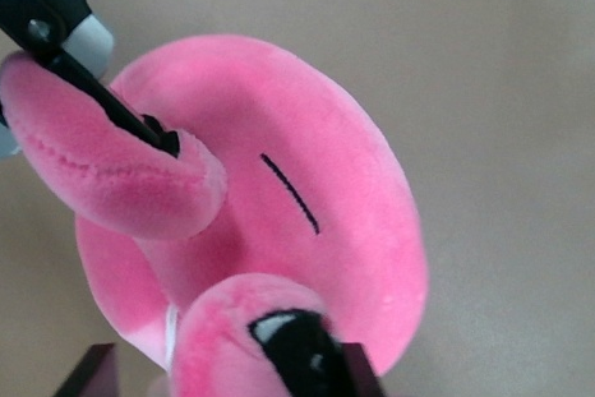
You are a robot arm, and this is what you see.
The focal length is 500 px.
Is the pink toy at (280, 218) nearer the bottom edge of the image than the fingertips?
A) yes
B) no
B
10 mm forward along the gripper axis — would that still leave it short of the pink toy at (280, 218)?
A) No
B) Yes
B
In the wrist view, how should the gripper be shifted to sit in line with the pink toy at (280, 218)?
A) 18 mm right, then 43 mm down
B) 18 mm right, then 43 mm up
B
